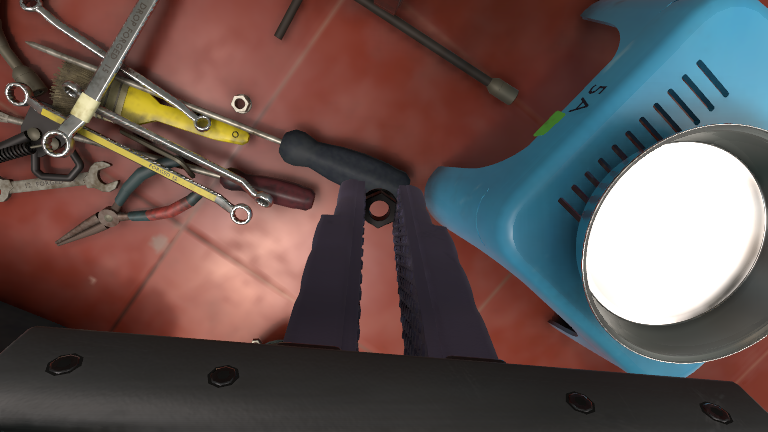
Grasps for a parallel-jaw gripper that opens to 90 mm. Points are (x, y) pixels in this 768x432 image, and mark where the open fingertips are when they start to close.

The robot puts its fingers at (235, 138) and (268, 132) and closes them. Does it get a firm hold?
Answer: No

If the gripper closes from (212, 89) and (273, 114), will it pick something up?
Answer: Yes

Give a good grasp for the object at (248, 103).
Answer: [[242, 123], [243, 82]]

